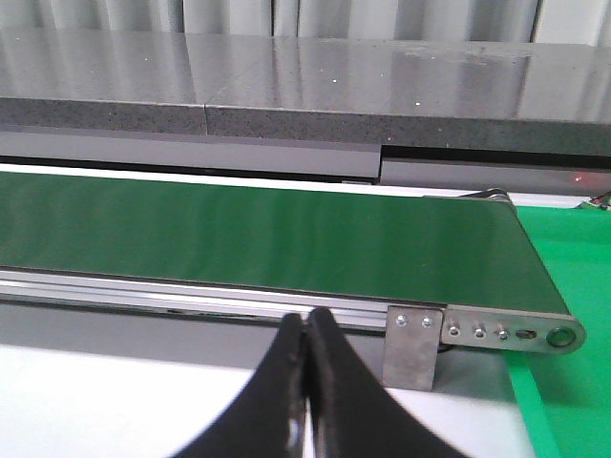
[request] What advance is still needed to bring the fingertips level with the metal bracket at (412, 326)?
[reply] 15.7 centimeters.
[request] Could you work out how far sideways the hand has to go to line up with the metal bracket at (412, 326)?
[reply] Right 6.6 centimeters.
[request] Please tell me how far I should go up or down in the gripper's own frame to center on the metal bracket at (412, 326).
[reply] Down 9.8 centimeters.
